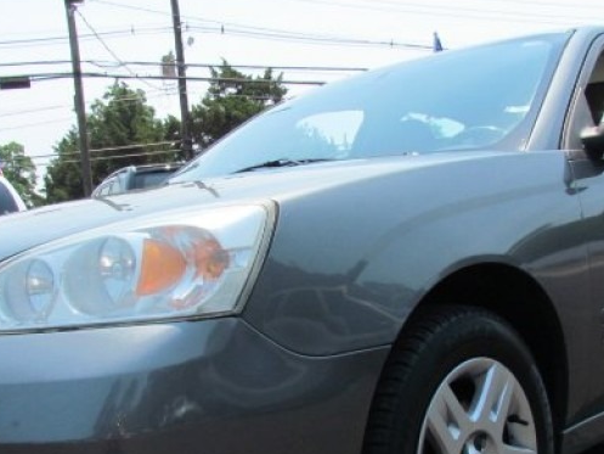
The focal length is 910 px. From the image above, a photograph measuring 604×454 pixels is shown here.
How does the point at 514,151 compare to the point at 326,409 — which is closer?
the point at 326,409

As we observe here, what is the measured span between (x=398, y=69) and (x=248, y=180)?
1206 millimetres

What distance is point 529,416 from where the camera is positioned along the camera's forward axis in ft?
7.50

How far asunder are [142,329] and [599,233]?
4.88 feet

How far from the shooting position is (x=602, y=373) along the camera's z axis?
2.61 meters

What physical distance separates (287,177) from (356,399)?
661 millimetres

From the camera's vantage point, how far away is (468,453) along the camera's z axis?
212 centimetres

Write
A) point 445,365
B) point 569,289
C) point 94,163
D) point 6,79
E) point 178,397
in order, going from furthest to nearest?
point 94,163 > point 6,79 > point 569,289 > point 445,365 > point 178,397

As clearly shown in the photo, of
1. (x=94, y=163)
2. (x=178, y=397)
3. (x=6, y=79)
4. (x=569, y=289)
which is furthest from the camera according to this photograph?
(x=94, y=163)

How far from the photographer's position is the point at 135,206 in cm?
226

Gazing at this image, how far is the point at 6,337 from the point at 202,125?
4121 centimetres

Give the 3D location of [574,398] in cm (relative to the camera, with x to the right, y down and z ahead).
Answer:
(76, 48, 252)

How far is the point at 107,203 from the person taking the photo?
2443 millimetres

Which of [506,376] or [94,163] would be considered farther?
[94,163]

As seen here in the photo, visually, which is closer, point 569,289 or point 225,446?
point 225,446

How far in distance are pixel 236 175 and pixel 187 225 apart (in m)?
0.79

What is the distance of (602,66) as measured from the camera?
317 cm

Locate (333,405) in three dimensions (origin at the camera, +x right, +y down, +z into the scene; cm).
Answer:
(6, 36, 180)

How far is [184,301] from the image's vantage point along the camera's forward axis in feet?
5.67

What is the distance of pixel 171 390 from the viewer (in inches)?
63.8

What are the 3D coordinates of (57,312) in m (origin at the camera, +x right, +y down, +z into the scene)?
(-0.47, 0.16, 1.75)

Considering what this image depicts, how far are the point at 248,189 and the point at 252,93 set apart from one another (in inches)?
1584

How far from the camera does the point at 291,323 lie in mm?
1781
